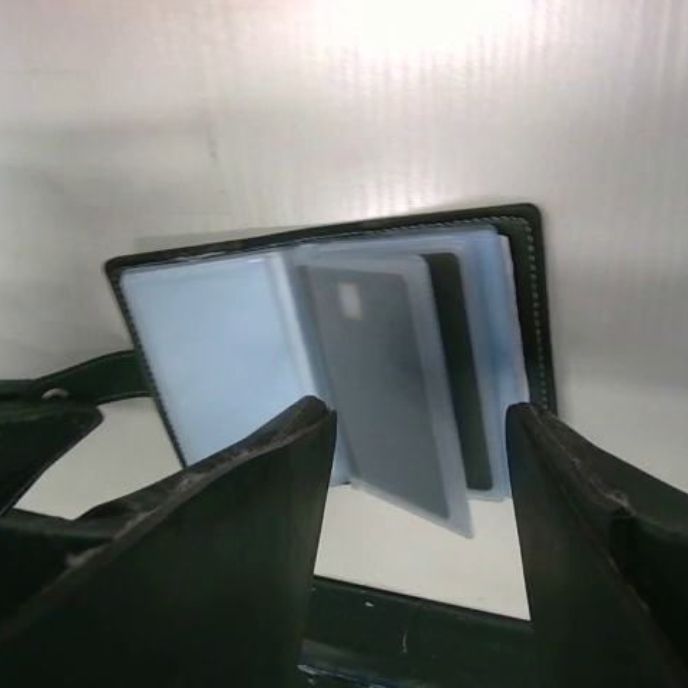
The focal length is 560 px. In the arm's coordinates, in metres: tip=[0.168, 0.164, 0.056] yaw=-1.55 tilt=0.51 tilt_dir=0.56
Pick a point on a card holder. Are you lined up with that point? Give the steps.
Card holder: at (410, 321)
Where the gripper would land: (450, 353)
Gap right in the picture: about -0.013 m
Gap up in the picture: about 0.010 m
Picture right, in the arm's axes = (cos(yaw), sin(yaw)) = (cos(-1.55), sin(-1.55)) = (0.021, -1.000)
Picture up, in the arm's axes = (-sin(yaw), cos(yaw)) = (1.000, 0.021)
Move = gap right * picture right + gap up * picture up = -0.013 * (0.021, -1.000) + 0.010 * (1.000, 0.021) = (0.010, 0.013) m
New position = tip + move = (0.168, 0.164) + (0.010, 0.013) = (0.178, 0.177) m
Distance to move = sqrt(0.010^2 + 0.013^2) = 0.016 m
Lined up (within 0.02 m)? 0.016 < 0.02, so yes
